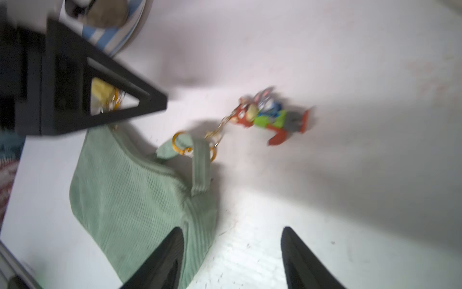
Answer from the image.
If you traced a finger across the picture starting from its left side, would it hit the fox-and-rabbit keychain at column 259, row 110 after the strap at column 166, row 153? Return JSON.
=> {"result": "yes"}
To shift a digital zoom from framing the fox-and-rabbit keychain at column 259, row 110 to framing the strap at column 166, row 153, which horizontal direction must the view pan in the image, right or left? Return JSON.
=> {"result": "left"}
